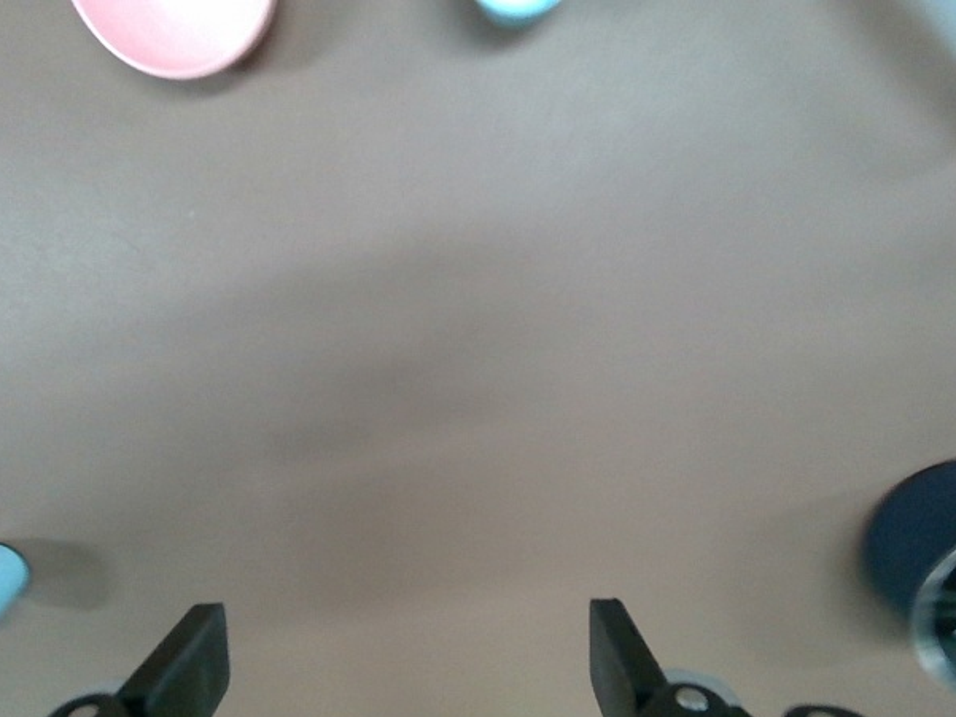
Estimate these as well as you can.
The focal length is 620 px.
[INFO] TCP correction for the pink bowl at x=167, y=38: Left: 18.3 cm, up: 26.6 cm.
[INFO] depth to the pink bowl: 42.0 cm.
